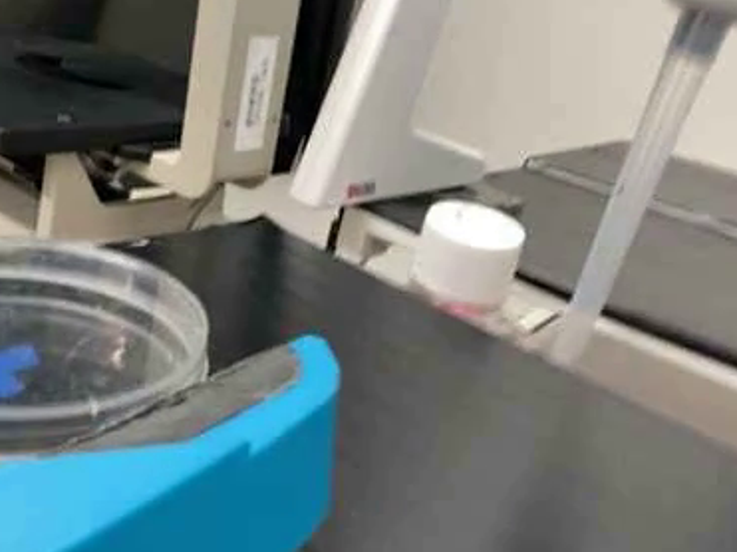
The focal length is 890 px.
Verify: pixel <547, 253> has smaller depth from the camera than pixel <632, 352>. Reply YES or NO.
NO

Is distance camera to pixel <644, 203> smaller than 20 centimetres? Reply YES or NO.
NO

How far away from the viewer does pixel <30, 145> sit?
About 37.7 centimetres

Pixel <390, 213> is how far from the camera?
About 42.9 centimetres

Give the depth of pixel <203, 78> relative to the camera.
About 38.1 centimetres

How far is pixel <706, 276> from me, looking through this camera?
About 45.4 centimetres

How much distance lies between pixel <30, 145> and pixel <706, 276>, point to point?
About 32.6 centimetres

